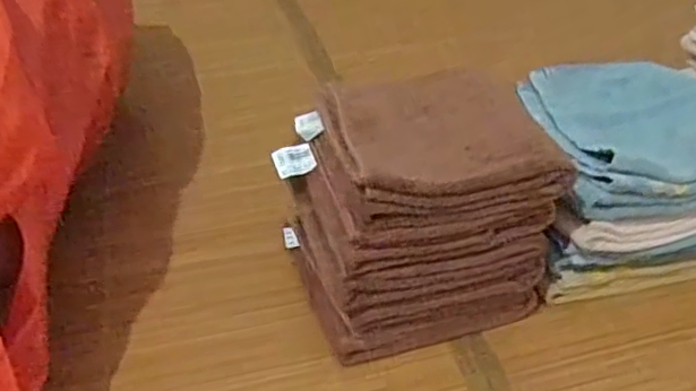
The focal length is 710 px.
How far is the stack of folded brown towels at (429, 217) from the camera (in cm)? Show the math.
Endpoints: (429, 74), (429, 346)
Real size ~ 19.3 cm
Size in pixels = 346 - 74 = 272 px
Distance = focal length * real size / size in pixels = 710 * 19.3 / 272 = 50.4 cm
